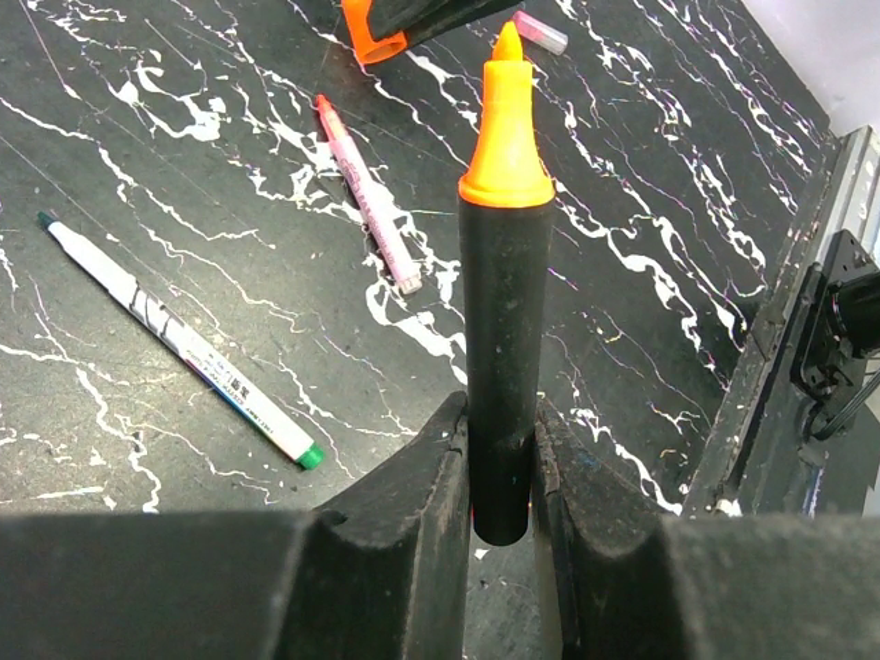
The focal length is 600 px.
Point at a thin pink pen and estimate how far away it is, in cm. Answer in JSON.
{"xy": [377, 209], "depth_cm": 28.3}
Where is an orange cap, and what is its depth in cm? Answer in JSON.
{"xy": [373, 51], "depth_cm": 29.5}
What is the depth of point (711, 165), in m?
0.471
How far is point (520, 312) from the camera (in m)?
0.104
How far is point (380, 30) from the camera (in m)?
0.286
